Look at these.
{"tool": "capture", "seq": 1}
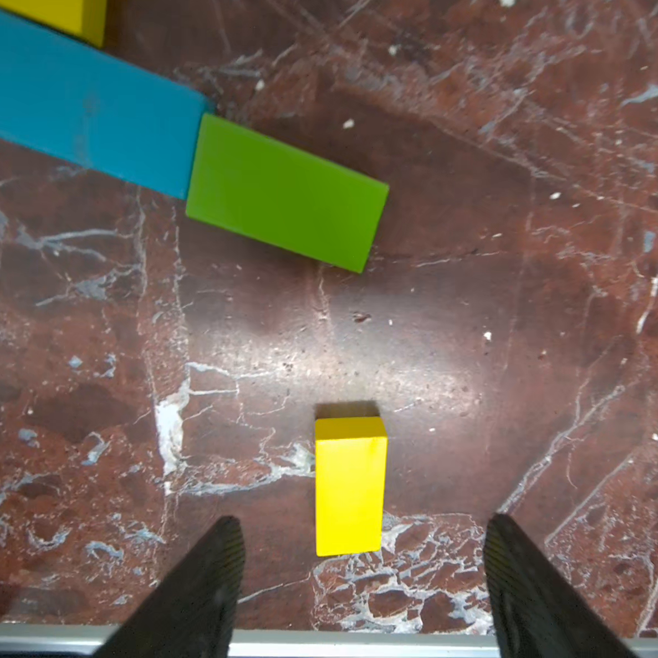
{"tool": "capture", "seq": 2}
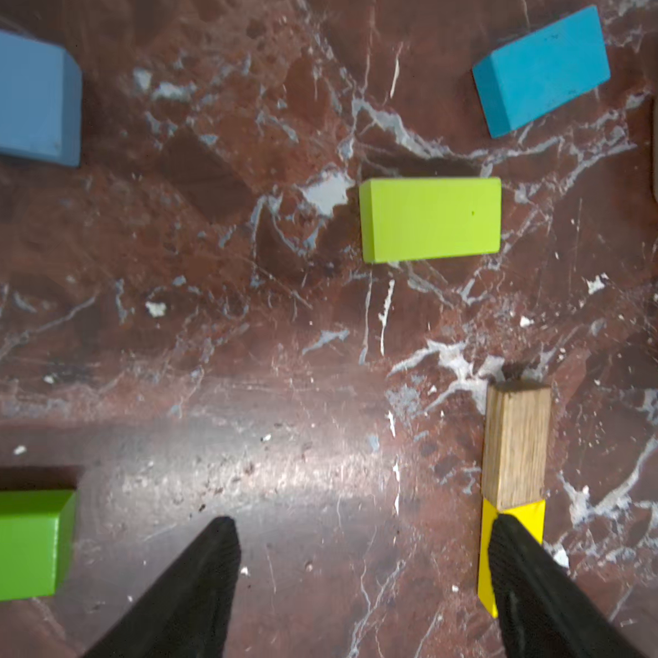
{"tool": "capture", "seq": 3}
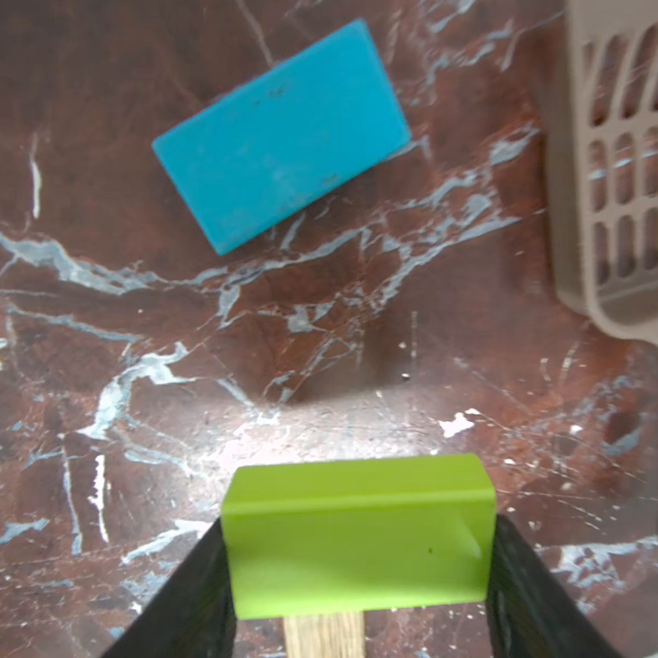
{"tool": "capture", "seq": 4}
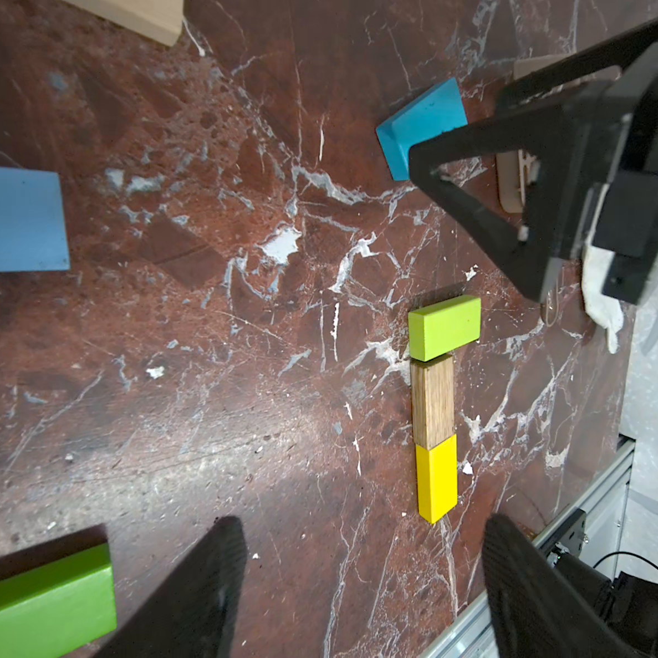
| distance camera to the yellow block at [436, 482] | 10.8 inches |
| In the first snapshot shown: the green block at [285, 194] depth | 4.8 inches |
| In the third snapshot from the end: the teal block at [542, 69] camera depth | 6.4 inches |
